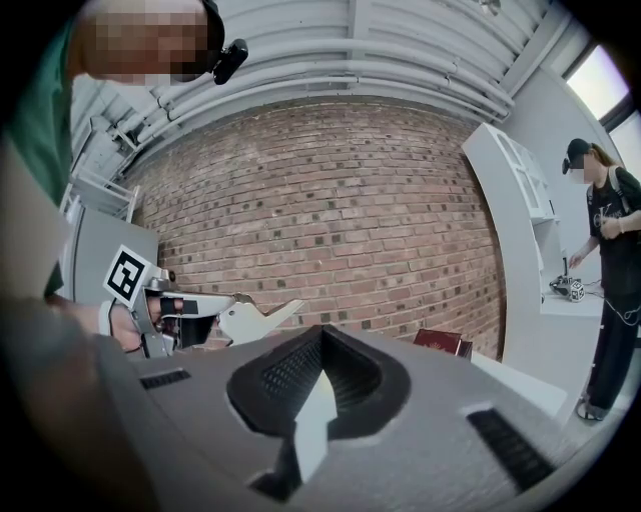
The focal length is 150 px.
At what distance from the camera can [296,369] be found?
0.236ft

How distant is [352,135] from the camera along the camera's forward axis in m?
0.81

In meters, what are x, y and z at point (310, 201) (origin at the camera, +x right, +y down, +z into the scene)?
(-0.055, -0.257, 0.736)

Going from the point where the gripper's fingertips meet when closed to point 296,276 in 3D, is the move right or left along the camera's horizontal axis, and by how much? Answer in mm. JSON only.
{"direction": "left", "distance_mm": 108}

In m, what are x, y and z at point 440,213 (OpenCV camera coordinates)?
(0.661, -0.219, 0.706)

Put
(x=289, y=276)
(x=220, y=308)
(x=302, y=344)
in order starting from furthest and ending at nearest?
(x=289, y=276) → (x=220, y=308) → (x=302, y=344)

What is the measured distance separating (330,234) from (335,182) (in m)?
0.29

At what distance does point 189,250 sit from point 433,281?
1339 millimetres

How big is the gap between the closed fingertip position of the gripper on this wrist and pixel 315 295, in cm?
57.4

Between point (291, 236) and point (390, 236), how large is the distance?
474mm

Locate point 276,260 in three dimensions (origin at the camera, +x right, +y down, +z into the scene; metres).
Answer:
(-0.212, 0.038, 0.693)

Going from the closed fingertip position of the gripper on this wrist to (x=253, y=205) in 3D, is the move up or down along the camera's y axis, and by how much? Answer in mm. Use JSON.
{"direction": "up", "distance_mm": 303}

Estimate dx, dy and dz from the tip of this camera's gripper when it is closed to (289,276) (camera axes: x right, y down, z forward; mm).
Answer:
(-140, 57, 573)

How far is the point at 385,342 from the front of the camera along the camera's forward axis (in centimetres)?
7.9

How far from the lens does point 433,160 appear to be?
76.4cm

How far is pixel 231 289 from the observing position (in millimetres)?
675

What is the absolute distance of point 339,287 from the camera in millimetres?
665

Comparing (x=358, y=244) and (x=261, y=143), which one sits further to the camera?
(x=261, y=143)

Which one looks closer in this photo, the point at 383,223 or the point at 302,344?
the point at 302,344

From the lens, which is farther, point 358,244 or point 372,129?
point 372,129

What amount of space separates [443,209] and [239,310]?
1.01 meters

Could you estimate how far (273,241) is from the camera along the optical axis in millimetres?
708

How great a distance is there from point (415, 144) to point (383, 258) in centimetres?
83.0

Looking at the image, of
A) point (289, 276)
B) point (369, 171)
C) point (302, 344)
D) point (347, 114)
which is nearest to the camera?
point (302, 344)

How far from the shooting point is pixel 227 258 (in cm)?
70.1

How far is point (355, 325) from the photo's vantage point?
0.64 m

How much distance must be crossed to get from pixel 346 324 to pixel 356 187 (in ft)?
2.22
